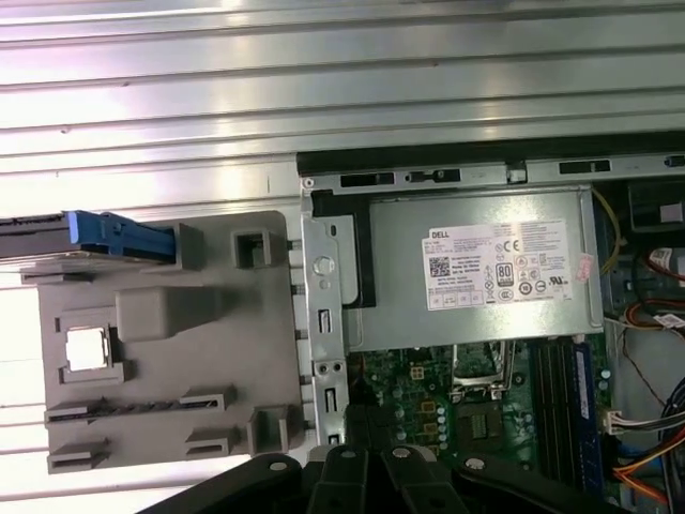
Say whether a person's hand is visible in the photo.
No, none is visible.
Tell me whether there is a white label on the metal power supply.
Yes, a white label is stuck on the metal power supply.
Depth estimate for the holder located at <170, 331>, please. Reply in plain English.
From the lens, the holder located at <170, 331> is about 23.3 cm away.
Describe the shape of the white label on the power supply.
Roughly rectangular
